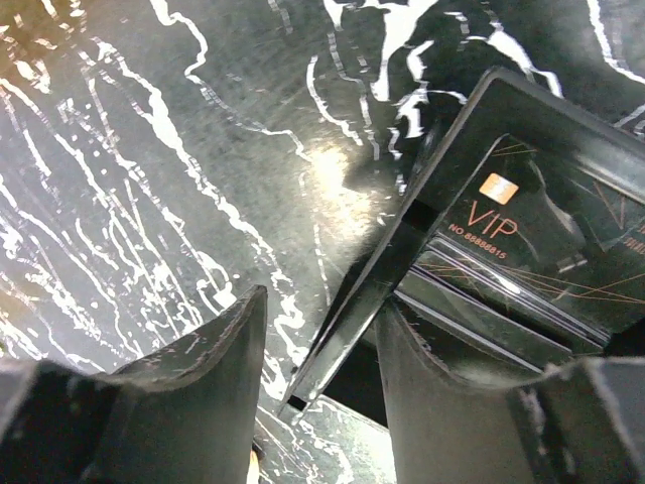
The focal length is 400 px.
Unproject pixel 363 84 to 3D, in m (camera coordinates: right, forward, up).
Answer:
(0.015, 0.159, 0.065)

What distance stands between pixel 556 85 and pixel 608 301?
0.304 feet

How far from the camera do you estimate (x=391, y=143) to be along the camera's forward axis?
167mm

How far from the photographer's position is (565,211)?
0.152 metres

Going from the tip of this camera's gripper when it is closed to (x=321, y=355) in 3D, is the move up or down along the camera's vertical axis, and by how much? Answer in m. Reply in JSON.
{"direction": "down", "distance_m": 0.027}

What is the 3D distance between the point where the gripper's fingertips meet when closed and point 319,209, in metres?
0.058

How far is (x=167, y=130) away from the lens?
19.8 cm

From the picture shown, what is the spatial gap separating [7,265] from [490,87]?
14.06 inches

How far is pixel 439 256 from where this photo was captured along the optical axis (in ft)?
0.585

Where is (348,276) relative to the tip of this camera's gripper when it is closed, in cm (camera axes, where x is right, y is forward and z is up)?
(1.3, 5.9, 0.3)

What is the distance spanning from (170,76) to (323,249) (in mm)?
110

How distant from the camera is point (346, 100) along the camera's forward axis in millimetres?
164

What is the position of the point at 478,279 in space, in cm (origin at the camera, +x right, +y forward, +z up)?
(6.9, 17.8, -1.5)

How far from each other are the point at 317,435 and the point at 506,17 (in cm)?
27.4

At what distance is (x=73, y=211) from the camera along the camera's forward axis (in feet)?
0.816

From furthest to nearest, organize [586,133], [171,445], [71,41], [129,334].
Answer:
[129,334] → [71,41] → [586,133] → [171,445]

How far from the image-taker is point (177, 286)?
9.98 inches

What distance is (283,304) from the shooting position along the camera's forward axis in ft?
0.762

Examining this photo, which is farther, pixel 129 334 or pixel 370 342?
pixel 129 334

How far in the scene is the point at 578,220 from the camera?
152mm

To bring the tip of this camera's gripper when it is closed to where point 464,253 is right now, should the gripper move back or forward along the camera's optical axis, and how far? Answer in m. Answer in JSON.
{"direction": "forward", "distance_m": 0.025}

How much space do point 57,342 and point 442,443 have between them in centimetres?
37.1

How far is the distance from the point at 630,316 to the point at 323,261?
0.456 ft

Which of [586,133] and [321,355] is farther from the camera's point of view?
[321,355]

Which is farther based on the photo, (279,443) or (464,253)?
(279,443)

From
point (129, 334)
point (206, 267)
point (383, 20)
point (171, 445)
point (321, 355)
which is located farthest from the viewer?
point (129, 334)

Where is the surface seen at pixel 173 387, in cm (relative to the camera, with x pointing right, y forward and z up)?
(-2.3, 5.9, -2.1)
